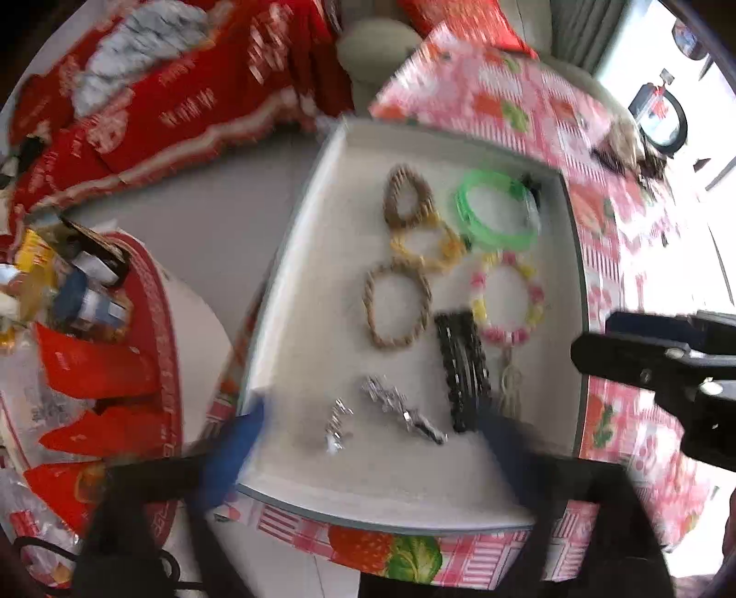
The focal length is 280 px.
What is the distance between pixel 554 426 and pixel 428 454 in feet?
0.316

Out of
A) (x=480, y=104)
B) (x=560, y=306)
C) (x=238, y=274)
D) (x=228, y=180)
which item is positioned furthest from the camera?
(x=228, y=180)

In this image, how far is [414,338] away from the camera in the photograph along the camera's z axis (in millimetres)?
180

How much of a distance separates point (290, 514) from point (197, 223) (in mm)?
986

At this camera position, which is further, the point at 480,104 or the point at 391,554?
the point at 480,104

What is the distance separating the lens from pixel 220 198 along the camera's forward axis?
2.792ft

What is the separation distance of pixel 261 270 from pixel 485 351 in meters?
0.743

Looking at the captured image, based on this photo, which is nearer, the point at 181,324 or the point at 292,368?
the point at 292,368

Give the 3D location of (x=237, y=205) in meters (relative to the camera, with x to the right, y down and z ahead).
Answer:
(-0.459, -0.375, 0.844)

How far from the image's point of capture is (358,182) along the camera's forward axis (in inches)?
8.60

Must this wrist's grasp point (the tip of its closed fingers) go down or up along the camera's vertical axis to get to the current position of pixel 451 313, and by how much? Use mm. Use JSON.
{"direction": "up", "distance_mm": 36}

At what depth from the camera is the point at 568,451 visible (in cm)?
14.1

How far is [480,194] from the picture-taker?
0.713 ft

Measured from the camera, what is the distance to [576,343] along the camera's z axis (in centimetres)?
9.7

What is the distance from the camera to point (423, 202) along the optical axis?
0.191 metres

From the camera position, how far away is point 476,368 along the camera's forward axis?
170mm

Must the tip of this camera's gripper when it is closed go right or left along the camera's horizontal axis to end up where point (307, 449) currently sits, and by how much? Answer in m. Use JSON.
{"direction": "left", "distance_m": 0.040}

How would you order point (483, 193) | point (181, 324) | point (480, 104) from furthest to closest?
point (181, 324) > point (480, 104) > point (483, 193)

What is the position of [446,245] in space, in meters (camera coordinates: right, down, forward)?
(0.055, -0.050, 0.197)

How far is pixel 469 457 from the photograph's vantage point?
0.528ft

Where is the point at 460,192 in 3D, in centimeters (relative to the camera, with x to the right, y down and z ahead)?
(7.2, -9.9, 20.7)

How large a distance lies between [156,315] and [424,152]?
47.7 centimetres

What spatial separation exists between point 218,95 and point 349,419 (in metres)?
0.992

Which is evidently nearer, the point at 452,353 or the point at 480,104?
the point at 452,353

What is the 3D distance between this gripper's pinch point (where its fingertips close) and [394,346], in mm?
52

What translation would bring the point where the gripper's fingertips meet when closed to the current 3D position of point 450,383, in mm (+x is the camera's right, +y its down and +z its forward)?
(50, 8, 38)

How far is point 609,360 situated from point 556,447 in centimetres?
11.0
